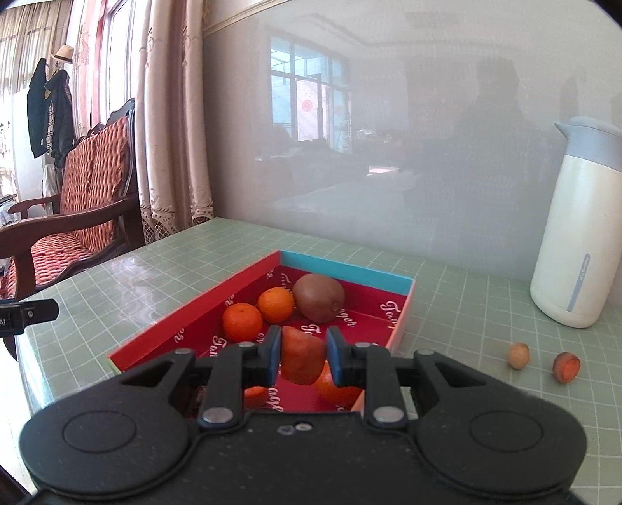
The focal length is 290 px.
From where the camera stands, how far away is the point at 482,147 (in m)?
0.366

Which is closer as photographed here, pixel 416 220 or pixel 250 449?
pixel 250 449

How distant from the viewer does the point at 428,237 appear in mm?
475

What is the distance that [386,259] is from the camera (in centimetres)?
45.8

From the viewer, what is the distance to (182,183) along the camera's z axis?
703 millimetres

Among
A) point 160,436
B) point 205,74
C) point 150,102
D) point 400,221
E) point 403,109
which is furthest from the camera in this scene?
point 205,74

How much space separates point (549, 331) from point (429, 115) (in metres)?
0.372

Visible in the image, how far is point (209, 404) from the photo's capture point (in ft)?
0.197

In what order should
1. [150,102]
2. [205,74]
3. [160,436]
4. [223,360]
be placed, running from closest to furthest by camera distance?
[160,436], [223,360], [150,102], [205,74]

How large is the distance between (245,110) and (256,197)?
0.718 ft

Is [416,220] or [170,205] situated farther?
[170,205]

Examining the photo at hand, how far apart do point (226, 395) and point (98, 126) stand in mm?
1596

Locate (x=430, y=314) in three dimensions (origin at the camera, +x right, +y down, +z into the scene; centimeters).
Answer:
(15.1, 6.0, 31.8)

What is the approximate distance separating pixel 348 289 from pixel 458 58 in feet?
1.347

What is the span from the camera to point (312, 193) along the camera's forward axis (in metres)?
0.586

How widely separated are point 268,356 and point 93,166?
1382 mm

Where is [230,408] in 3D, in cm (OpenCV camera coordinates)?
(-1.7, 3.3, 5.9)

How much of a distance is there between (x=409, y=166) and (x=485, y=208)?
0.148 meters

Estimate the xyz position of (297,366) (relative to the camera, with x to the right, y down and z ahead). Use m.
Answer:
(-0.003, 0.045, 0.121)

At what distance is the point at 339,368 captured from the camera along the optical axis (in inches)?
3.68

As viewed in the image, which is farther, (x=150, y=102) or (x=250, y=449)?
(x=150, y=102)

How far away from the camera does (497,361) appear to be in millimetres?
235

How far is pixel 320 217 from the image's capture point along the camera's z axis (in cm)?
59.4
